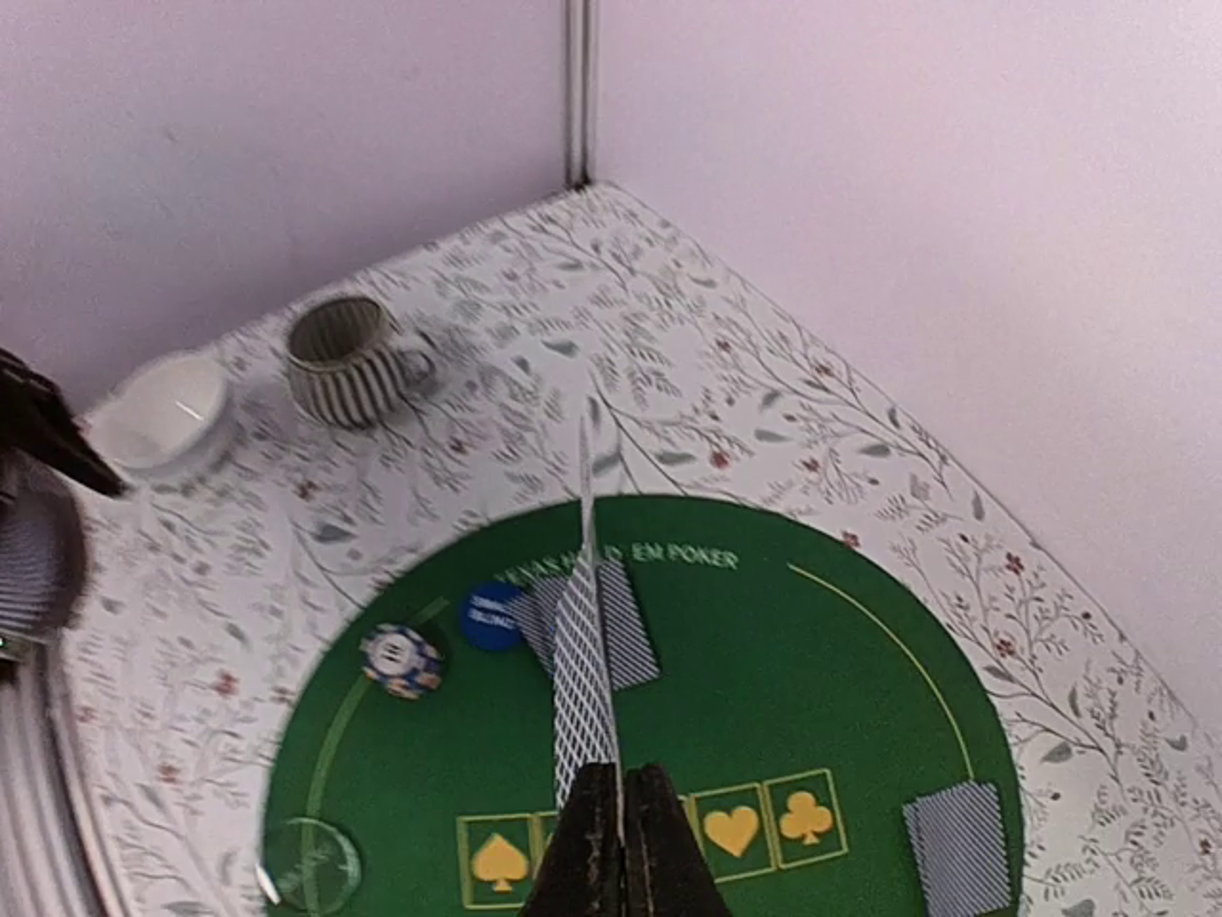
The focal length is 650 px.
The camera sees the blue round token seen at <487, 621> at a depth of 40.4 centimeters.
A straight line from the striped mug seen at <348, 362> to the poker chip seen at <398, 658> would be 21.4 centimeters long.
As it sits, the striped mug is 7.7 centimeters tall.
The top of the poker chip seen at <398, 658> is 2.3 centimeters above the tabletop.
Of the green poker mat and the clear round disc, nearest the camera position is the clear round disc.
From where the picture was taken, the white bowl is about 46.2 centimeters away.
